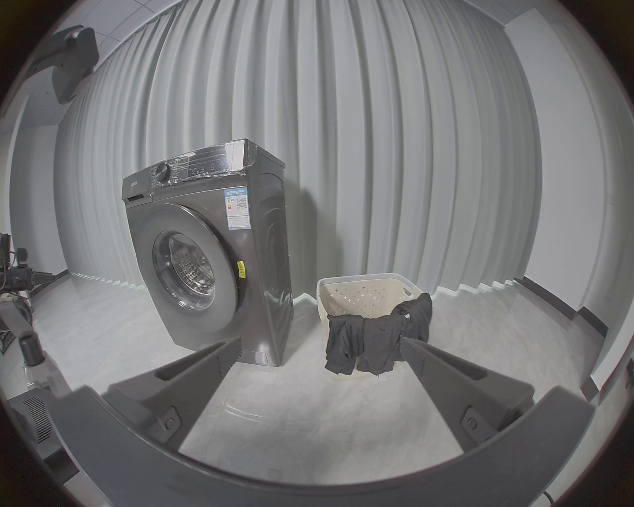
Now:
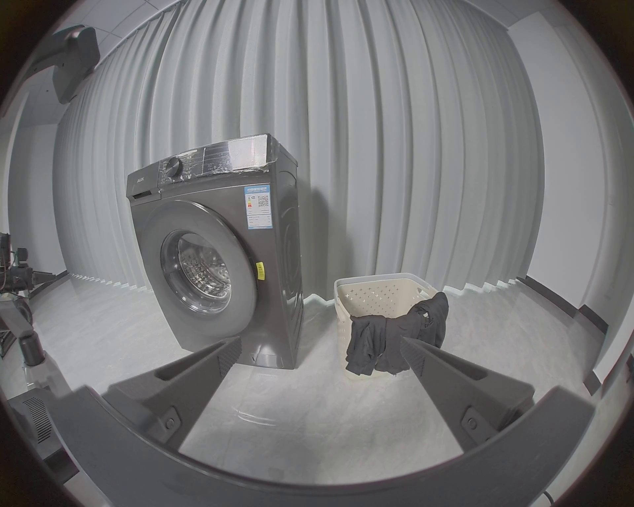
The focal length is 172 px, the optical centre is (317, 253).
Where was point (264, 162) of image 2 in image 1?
[241, 166]
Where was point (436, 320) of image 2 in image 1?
[417, 322]
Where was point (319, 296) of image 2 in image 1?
[310, 295]
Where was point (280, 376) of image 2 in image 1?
[265, 373]
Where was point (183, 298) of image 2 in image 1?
[173, 294]
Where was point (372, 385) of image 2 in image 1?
[355, 384]
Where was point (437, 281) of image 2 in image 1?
[430, 281]
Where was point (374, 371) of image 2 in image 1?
[356, 371]
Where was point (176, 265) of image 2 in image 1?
[168, 263]
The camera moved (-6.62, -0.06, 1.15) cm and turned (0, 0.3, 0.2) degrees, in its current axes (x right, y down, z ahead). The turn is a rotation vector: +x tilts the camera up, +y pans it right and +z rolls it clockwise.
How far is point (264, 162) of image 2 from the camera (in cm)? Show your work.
Match in image 1: (241, 166)
Lens distortion: too large to triangulate
Depth ≈ 36.4 cm
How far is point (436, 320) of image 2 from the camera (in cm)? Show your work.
Match in image 1: (417, 322)
Lens distortion: too large to triangulate
Depth ≈ 44.8 cm
